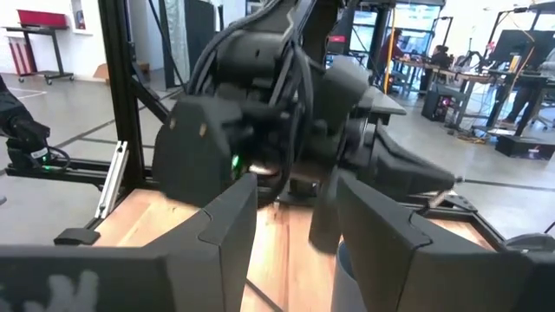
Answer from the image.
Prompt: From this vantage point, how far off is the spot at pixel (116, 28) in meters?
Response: 0.47 m from the camera.

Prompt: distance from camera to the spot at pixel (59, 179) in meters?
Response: I'd estimate 0.61 m.

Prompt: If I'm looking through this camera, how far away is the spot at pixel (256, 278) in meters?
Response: The depth is 0.41 m.

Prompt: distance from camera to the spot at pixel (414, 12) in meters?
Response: The camera is 4.56 m from the spot at pixel (414, 12).

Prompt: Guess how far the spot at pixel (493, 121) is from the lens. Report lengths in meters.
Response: Close to 3.90 m.

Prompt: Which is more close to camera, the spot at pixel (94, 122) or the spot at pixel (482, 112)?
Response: the spot at pixel (94, 122)

